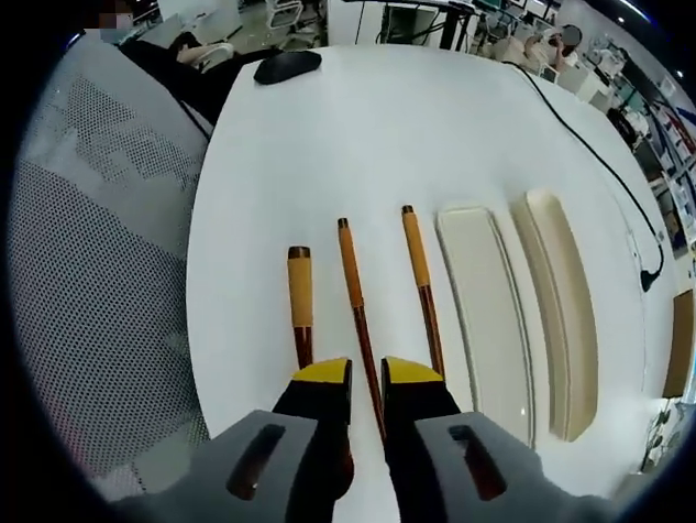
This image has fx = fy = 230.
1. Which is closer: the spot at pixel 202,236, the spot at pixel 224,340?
the spot at pixel 224,340
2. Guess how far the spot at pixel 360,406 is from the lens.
approx. 130 mm
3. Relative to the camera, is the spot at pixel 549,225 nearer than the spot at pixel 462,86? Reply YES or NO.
YES
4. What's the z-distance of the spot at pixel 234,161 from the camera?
approx. 196 mm
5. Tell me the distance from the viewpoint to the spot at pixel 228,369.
approx. 139 mm
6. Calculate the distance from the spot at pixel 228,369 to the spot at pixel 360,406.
approx. 95 mm
